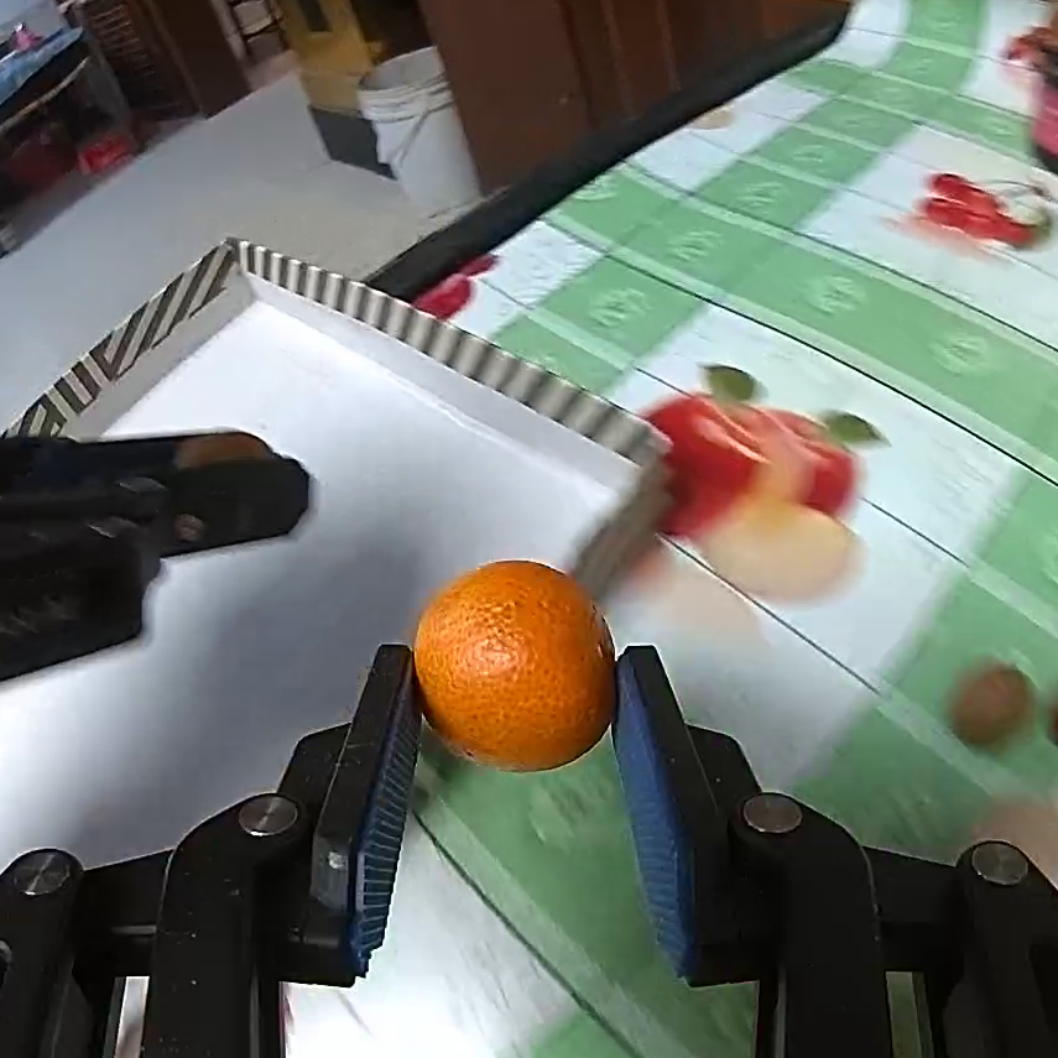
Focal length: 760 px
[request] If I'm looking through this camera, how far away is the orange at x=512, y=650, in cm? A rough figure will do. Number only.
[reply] 11
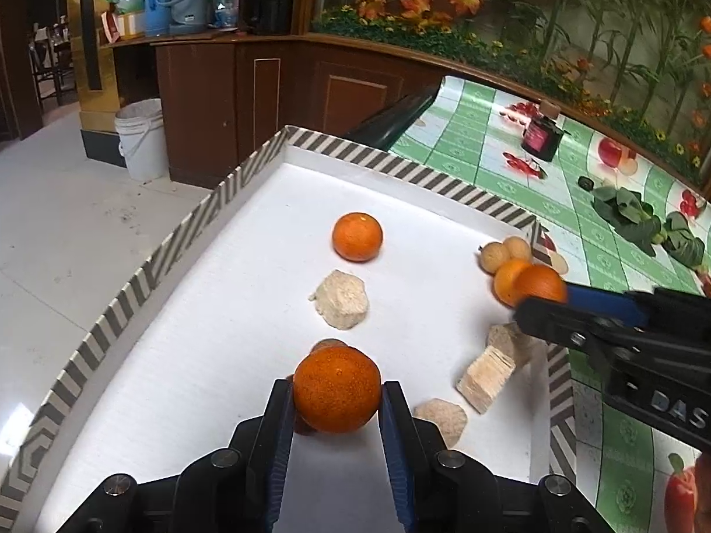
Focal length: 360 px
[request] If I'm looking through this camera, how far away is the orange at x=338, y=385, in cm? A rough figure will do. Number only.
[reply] 11
